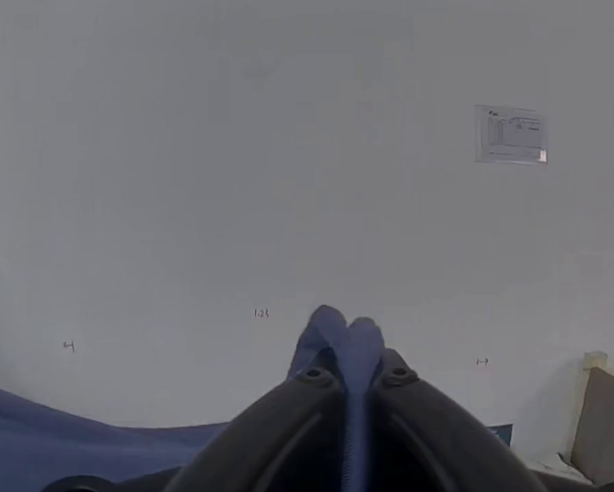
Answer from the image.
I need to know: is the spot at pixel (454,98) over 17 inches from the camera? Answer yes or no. Yes
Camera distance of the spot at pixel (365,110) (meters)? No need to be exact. Approximately 0.98 meters
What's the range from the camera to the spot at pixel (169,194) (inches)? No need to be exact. Approximately 43 inches
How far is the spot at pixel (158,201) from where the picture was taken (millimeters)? Approximately 1093 millimeters
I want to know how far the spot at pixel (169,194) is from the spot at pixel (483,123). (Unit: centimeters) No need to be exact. Approximately 91 centimeters
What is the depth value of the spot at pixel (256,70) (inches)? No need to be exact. Approximately 40 inches
